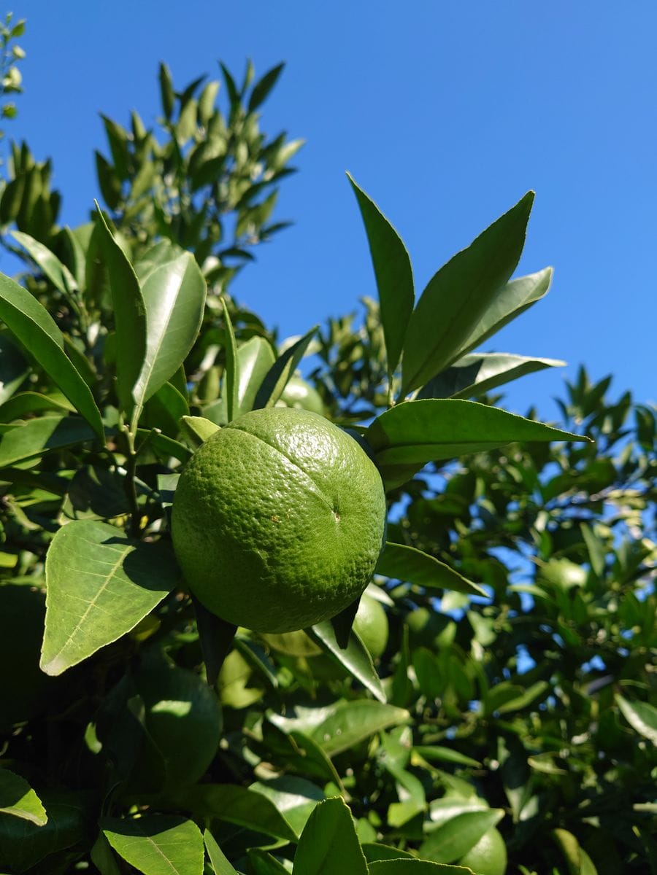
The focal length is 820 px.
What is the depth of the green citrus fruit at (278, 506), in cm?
24.0
